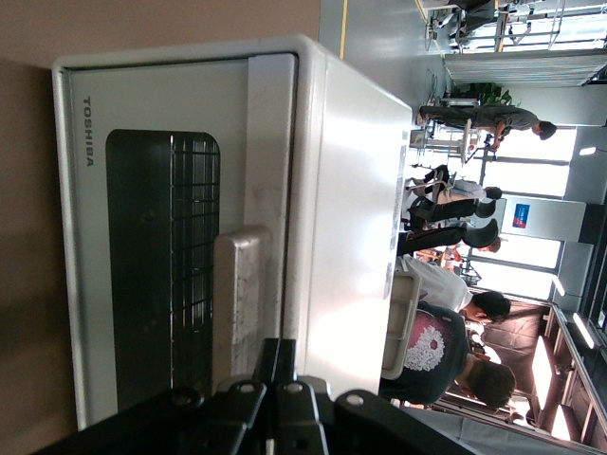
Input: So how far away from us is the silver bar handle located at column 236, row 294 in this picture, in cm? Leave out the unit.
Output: 14.9
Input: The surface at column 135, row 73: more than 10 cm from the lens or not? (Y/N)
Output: Y
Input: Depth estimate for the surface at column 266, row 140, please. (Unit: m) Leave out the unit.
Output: 0.161
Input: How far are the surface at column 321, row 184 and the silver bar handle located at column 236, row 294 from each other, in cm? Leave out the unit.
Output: 6.3
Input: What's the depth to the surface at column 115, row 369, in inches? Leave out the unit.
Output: 10.9
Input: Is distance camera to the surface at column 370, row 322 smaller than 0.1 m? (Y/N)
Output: N
